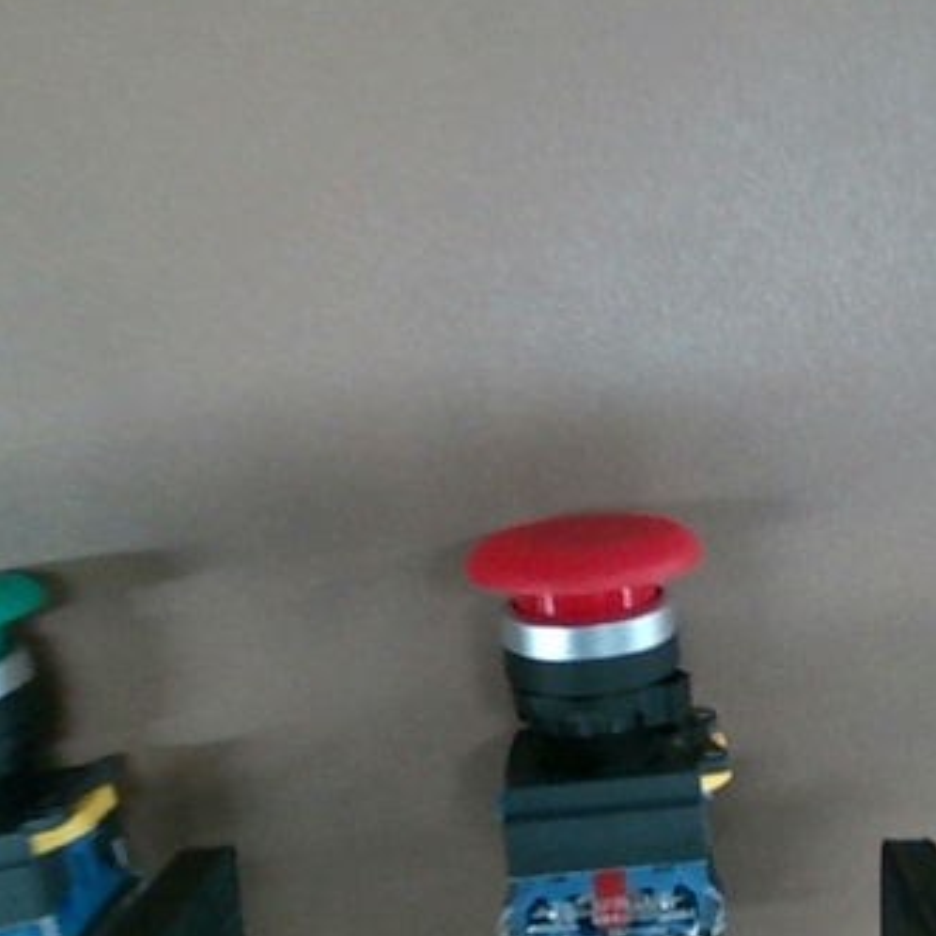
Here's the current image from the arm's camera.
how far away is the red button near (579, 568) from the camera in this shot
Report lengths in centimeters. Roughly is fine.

18

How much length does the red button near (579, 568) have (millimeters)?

36

